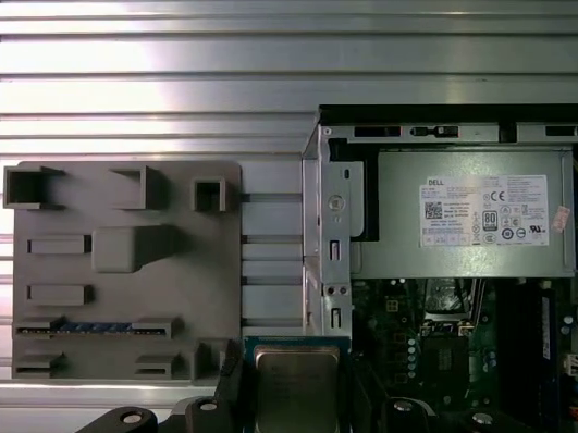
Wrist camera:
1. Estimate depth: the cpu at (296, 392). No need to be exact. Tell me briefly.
In this image, the depth of the cpu at (296, 392) is roughly 15 cm.
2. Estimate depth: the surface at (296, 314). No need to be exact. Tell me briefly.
In this image, the depth of the surface at (296, 314) is roughly 42 cm.
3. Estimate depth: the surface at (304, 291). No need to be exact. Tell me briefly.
In this image, the depth of the surface at (304, 291) is roughly 41 cm.
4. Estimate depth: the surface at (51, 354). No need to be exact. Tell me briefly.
In this image, the depth of the surface at (51, 354) is roughly 40 cm.
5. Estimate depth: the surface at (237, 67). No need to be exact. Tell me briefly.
In this image, the depth of the surface at (237, 67) is roughly 42 cm.
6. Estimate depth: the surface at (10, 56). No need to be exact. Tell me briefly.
In this image, the depth of the surface at (10, 56) is roughly 41 cm.
